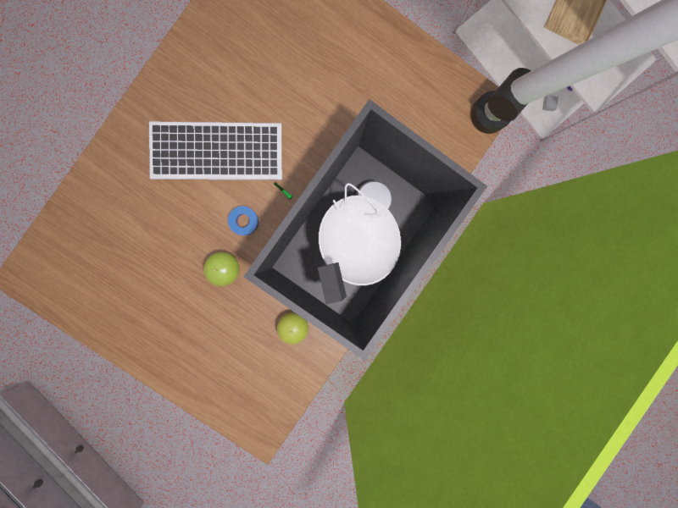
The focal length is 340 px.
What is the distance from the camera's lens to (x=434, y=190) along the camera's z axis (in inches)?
29.70

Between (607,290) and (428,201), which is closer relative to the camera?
(607,290)

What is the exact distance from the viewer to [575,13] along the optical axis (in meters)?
1.218

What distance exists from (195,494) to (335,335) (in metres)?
1.433

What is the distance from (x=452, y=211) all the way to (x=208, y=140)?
56.3 centimetres

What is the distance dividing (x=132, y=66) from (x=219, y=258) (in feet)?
4.086

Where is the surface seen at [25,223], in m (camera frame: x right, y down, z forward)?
(-1.333, -0.132, 1.441)

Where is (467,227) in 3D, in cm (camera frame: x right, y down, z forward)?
(57.5, -12.0, 151.7)

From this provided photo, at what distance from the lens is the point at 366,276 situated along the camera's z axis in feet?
2.354

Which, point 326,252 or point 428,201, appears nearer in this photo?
point 326,252

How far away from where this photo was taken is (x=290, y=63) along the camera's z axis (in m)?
0.799

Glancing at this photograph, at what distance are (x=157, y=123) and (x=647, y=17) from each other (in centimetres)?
87.8

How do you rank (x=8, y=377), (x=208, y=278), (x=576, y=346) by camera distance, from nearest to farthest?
(x=576, y=346)
(x=208, y=278)
(x=8, y=377)

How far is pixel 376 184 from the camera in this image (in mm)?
777

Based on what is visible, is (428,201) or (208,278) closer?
(208,278)

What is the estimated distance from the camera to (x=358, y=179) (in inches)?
31.87

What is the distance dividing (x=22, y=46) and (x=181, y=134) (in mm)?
1316

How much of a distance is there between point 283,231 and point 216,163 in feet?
1.035

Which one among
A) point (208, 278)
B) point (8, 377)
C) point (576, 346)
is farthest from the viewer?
point (8, 377)

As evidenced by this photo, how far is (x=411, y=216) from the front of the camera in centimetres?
81.7

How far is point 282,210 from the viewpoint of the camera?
806mm

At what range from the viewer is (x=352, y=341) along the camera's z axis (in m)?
0.611

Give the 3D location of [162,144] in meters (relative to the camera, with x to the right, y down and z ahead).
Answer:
(-0.403, -0.251, 0.773)
